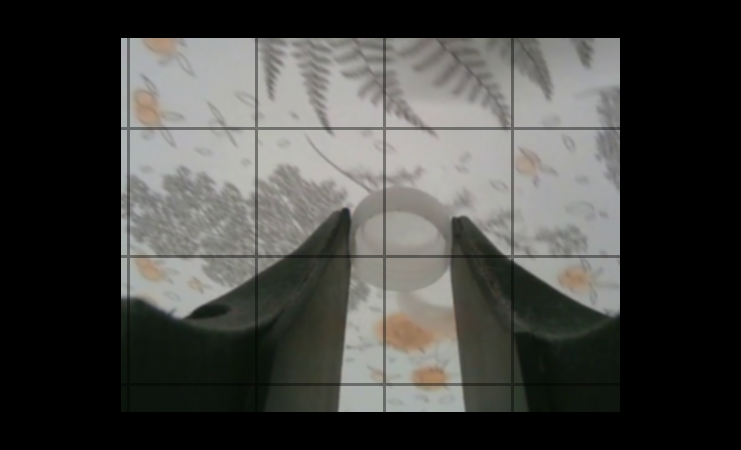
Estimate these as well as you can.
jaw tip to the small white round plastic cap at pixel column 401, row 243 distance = 0.9 cm
